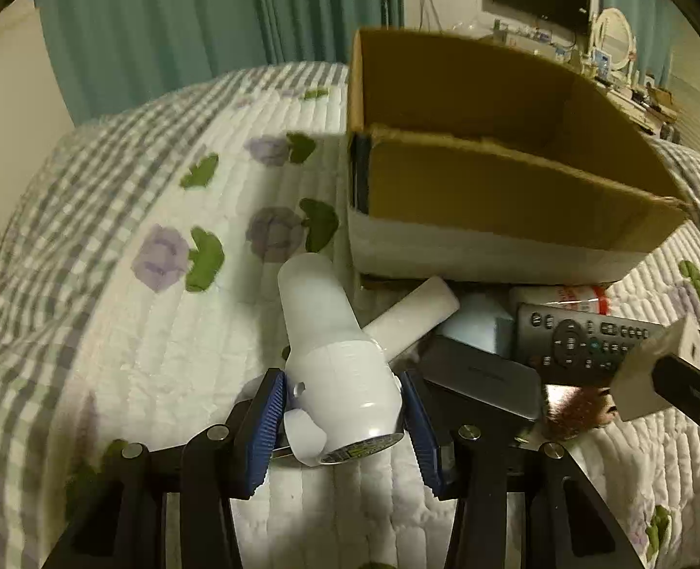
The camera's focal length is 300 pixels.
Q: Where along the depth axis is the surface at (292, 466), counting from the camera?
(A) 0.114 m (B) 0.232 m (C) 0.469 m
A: (A) 0.114 m
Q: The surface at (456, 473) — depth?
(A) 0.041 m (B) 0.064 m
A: (B) 0.064 m
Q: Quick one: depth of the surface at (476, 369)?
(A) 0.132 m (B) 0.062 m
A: (A) 0.132 m
